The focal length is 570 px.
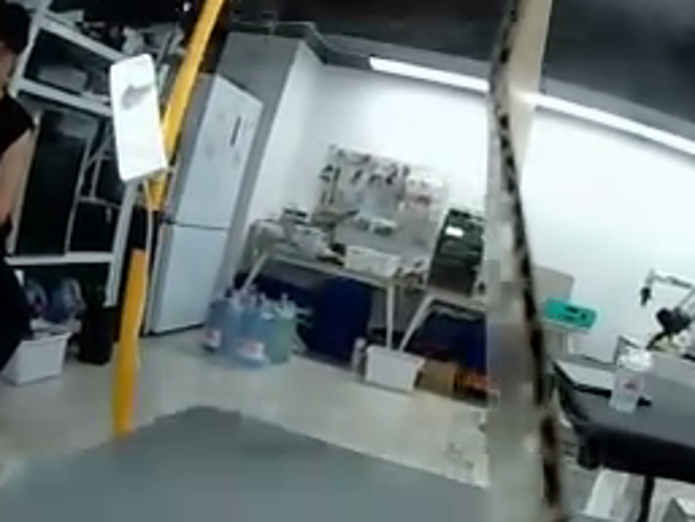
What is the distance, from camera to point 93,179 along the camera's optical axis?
11.612 feet

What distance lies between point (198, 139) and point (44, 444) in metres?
2.502

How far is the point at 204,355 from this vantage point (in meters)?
3.863

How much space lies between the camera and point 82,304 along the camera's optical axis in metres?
3.221

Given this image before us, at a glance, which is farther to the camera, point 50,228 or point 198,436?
point 50,228

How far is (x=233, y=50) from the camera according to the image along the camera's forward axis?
16.298 feet

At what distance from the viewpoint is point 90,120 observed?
328.9cm

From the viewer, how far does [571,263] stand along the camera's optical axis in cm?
460.1

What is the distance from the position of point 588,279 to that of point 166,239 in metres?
3.406

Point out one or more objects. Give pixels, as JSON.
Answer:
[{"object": "cardboard", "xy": [525, 261]}]

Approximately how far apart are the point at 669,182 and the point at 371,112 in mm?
2760

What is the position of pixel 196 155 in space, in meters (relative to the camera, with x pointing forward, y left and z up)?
(4.017, 1.118, 0.773)

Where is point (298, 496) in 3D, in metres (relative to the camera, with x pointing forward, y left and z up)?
(0.579, 0.061, -0.247)

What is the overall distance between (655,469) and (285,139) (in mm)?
4385

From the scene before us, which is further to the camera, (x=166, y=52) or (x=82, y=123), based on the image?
(x=166, y=52)

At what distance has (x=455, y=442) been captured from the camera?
3.105 meters

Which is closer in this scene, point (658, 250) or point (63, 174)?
point (63, 174)

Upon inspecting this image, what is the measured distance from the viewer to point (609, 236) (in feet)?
14.885
